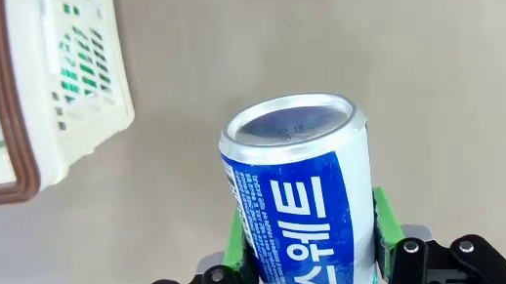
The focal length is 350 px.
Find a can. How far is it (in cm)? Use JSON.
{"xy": [305, 221], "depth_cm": 10.7}
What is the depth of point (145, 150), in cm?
37.1
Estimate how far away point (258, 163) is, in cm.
10.2
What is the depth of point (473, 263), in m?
0.09
